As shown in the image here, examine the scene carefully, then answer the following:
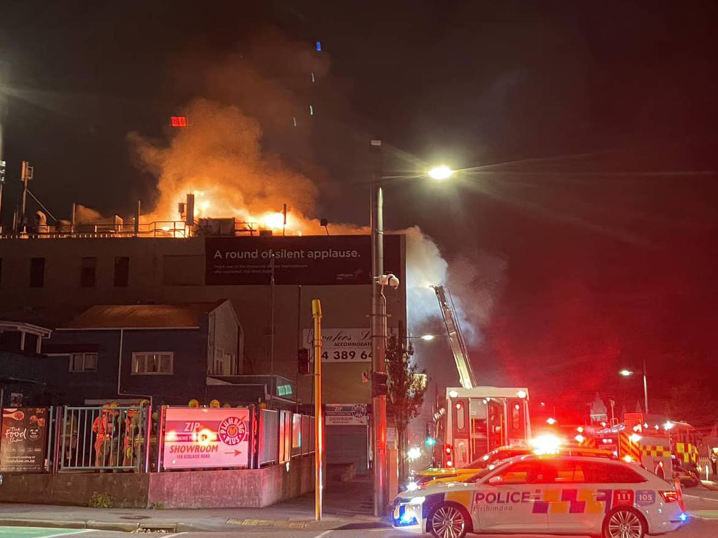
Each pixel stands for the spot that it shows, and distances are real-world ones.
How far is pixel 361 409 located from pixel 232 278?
11.9 m

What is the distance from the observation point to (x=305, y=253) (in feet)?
181

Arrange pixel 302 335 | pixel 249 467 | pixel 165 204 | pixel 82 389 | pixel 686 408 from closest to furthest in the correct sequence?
pixel 249 467
pixel 82 389
pixel 302 335
pixel 686 408
pixel 165 204

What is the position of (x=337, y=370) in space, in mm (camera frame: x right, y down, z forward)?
(-1392, 6423, 53907)

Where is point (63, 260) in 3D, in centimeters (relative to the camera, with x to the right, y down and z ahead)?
(-1875, -51, 5390)

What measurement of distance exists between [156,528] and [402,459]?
1853cm

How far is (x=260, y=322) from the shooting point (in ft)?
177

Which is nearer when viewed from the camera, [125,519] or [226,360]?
[125,519]

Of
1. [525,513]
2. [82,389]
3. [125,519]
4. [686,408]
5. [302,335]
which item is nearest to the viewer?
[525,513]

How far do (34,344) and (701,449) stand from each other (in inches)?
1231

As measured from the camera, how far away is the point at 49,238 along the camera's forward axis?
5401cm

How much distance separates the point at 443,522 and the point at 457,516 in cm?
24

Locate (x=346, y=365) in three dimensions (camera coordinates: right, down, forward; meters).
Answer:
(-0.81, 6.13, 53.76)

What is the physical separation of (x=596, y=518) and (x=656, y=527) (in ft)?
2.86

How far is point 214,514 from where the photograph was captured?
16.9 meters

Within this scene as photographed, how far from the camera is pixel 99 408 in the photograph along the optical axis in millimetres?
18360

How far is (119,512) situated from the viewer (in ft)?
54.6

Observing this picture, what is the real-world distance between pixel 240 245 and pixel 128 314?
12.4 meters

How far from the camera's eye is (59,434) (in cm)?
1795

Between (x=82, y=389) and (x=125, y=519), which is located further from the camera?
(x=82, y=389)

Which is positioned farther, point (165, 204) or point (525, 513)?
point (165, 204)

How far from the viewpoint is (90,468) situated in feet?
58.7

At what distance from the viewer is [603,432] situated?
37594 millimetres
